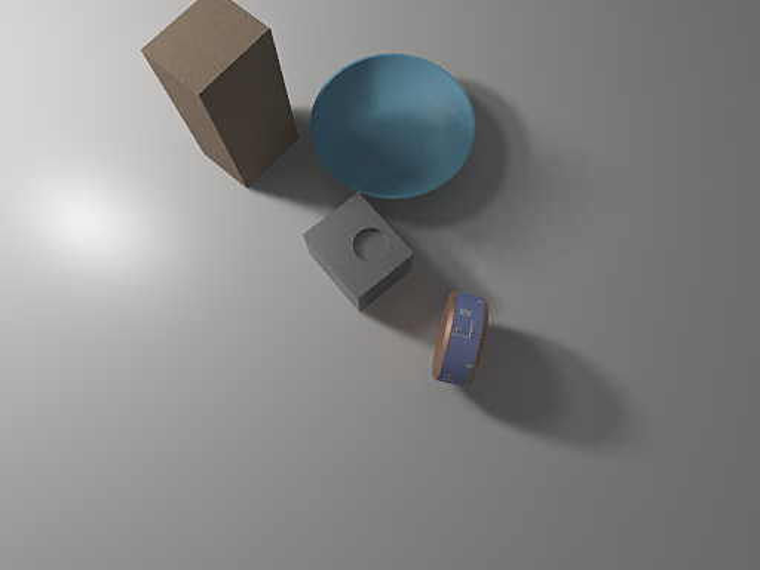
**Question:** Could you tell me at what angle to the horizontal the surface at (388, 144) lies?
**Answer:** 0 degrees.

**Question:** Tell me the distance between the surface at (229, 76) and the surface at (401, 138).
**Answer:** 220mm.

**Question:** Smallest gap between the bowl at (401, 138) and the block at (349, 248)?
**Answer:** 7mm.

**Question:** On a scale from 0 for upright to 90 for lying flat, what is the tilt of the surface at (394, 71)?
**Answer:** 38 degrees.

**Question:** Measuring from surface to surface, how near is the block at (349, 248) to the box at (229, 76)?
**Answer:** 103mm.

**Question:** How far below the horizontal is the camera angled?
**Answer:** 74 degrees.

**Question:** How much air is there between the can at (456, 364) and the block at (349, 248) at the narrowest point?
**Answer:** 51mm.

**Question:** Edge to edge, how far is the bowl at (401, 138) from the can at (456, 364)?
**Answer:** 107mm.

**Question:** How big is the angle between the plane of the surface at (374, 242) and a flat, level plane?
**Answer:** 1 degree.

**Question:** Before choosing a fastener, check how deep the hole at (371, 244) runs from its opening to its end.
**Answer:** 7mm.

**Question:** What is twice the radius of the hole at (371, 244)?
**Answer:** 35mm.

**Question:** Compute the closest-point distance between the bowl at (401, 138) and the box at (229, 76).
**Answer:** 18mm.

